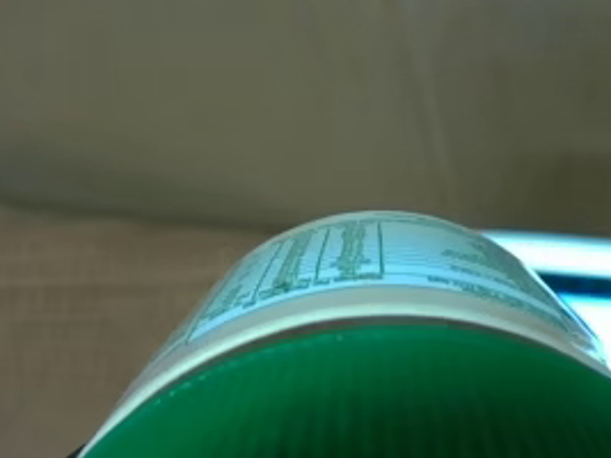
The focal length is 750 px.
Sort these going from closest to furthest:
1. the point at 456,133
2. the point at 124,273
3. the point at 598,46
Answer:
1. the point at 598,46
2. the point at 456,133
3. the point at 124,273

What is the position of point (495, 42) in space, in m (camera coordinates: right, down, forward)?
(0.051, -0.050, 0.194)

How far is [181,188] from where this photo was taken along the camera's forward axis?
31.8 cm

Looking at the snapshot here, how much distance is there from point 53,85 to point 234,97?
79 mm

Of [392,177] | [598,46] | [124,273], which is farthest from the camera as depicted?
[124,273]

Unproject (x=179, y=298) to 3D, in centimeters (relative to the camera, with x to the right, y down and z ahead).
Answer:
(-4.9, 2.8, 30.4)

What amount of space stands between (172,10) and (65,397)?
6.02 inches

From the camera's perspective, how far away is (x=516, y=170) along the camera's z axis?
0.232 metres

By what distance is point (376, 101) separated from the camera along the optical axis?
0.229m

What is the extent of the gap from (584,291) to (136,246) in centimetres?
21.7

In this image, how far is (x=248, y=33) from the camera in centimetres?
22.6

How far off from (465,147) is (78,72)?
0.142m

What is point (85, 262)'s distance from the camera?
1.092 ft

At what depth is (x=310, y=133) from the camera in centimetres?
25.5

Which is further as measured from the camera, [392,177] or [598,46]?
[392,177]

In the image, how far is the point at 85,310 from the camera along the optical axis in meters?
0.317

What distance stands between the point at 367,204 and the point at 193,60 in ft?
0.265

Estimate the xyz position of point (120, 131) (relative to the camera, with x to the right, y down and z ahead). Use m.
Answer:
(-0.070, -0.038, 0.298)

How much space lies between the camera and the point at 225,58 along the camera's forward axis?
24.0 cm

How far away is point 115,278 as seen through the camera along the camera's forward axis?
0.322 metres

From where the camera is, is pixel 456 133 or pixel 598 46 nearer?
pixel 598 46

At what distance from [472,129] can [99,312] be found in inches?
6.82
